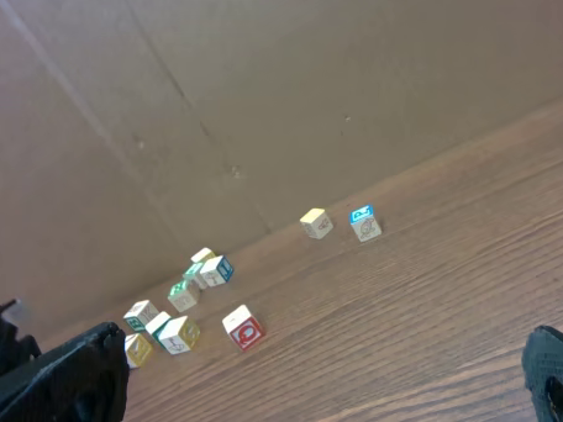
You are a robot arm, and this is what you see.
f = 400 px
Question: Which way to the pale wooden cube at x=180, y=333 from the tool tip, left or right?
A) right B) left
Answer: B

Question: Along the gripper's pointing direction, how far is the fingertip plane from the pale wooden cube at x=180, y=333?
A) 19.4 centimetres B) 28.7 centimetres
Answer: B

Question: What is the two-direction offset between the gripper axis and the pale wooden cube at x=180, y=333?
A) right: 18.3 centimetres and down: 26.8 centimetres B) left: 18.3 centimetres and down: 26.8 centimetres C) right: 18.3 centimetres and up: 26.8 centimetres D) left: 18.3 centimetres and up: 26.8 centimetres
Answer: B

